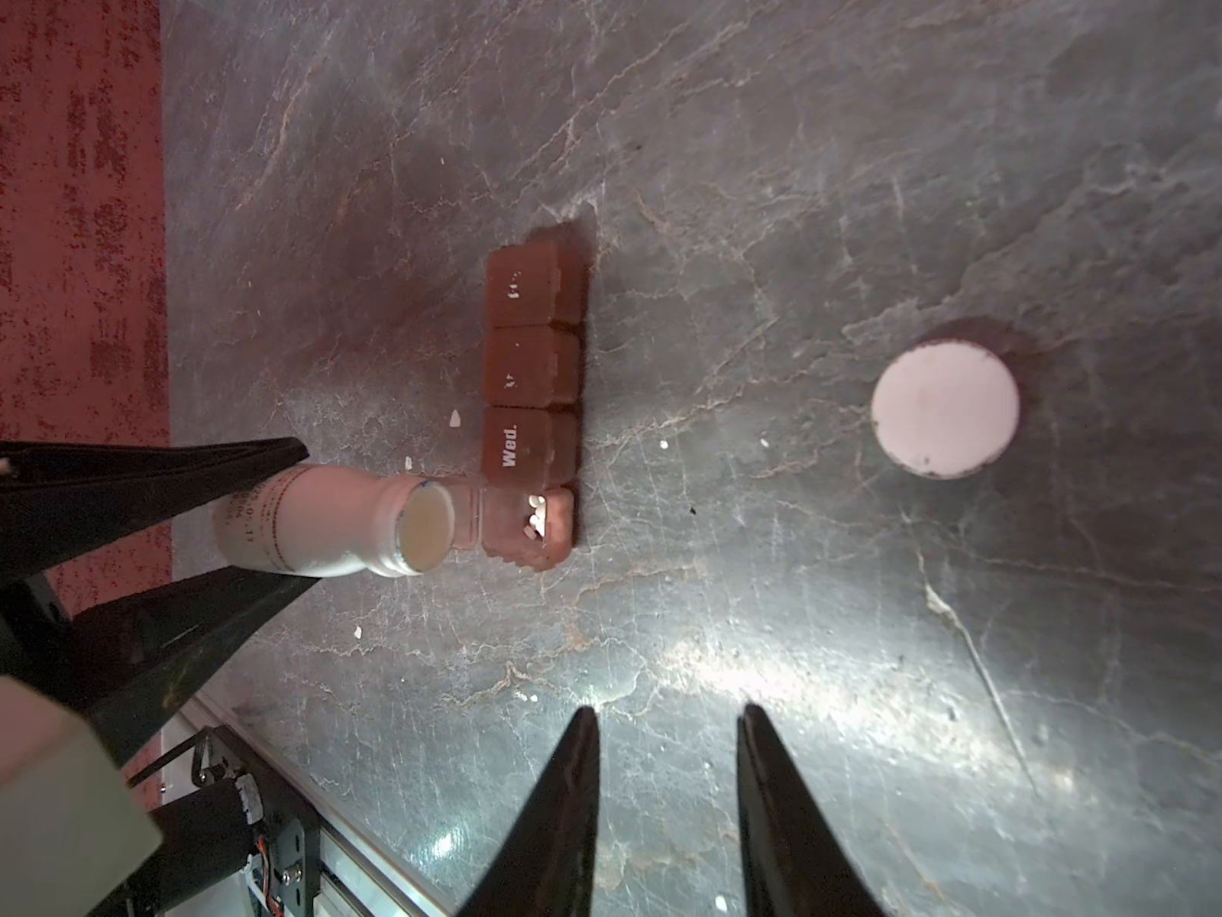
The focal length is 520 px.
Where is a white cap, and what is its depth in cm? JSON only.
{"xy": [945, 407], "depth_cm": 12.5}
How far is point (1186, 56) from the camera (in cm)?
10.8
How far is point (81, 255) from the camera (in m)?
0.535
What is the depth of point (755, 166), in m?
0.164
